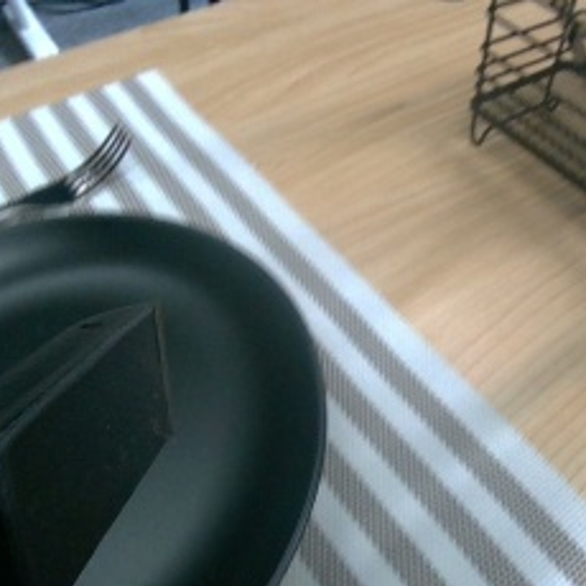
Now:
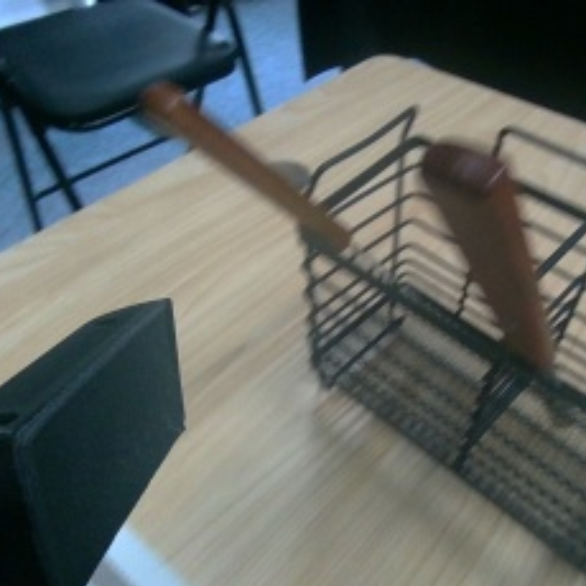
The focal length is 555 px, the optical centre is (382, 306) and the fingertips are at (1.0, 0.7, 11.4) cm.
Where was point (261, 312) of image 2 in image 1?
[420, 82]
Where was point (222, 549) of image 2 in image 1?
[371, 236]
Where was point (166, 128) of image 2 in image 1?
out of view
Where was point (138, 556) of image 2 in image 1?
[297, 225]
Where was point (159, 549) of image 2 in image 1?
[315, 225]
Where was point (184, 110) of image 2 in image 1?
out of view
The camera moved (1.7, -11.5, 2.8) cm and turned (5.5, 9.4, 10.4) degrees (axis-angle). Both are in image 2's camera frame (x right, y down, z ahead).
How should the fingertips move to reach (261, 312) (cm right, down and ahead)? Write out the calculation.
Same point in image 1: (420, 82)
Lens distortion: small
With the camera's turn undone = (420, 82) rotated by (-5.5, -9.4, -10.4) degrees = (294, 145)
Disparity in y = 145 - 312 = -167 px
Pixels from centre = 145 - 306 = -161 px
Depth = (focal length * move down - pixels from centre * move ahead) / disparity = (555 * (-11.5) - (-161) * 2.8) / (-167) = (-6382.5 - (-450.8)) / (-167) = -5931.7 / (-167) = 35.5 cm
Right of the camera = (x - centre x) * depth / focal length = (261 - 382) * 35.5 / 555 = -7.7 cm
Down from the camera = (y - centre y) * depth / focal length = (312 - 306) * 35.5 / 555 = 0.4 cm
From the fingertips = (right, down, depth) - fingertips = (-7.7, 0.4, 35.5) - (1.0, 0.7, 11.4) = (-8.7, -0.3, 24.1) cm
Is that point where the fingertips would close? no
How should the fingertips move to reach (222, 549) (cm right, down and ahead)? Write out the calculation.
Same point in image 1: (371, 236)
Lens distortion: small
With the camera's turn undone = (371, 236) rotated by (-5.5, -9.4, -10.4) degrees = (272, 300)
Disparity in y = 300 - 549 = -249 px
Pixels from centre = 300 - 306 = -6 px
Depth = (focal length * move down - pixels from centre * move ahead) / disparity = (555 * (-11.5) - (-6) * 2.8) / (-249) = (-6382.5 - (-16.8)) / (-249) = -6365.7 / (-249) = 25.6 cm
Right of the camera = (x - centre x) * depth / focal length = (222 - 382) * 25.6 / 555 = -7.4 cm
Down from the camera = (y - centre y) * depth / focal length = (549 - 306) * 25.6 / 555 = 11.2 cm
From the fingertips = (right, down, depth) - fingertips = (-7.4, 11.2, 25.6) - (1.0, 0.7, 11.4) = (-8.4, 10.5, 14.2) cm
Is that point where the fingertips would close? no
